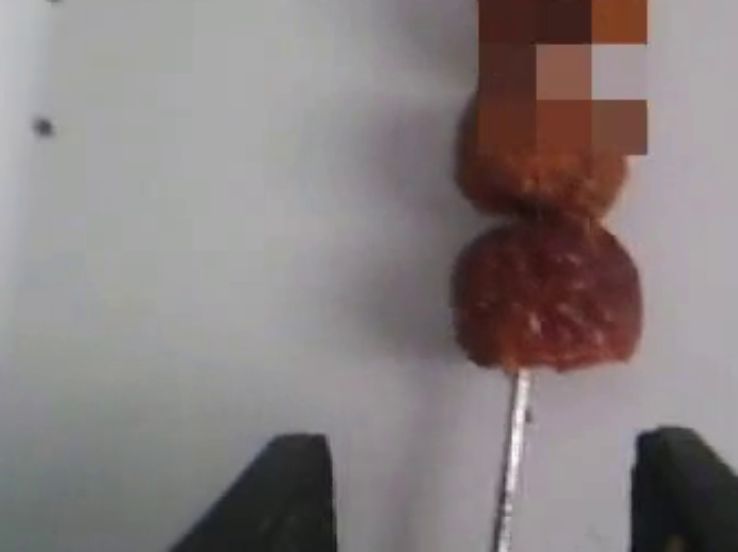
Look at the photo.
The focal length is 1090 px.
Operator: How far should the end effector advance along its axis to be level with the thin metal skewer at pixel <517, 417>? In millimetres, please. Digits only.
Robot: 41
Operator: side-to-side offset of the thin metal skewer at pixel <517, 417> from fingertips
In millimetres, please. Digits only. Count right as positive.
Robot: +6
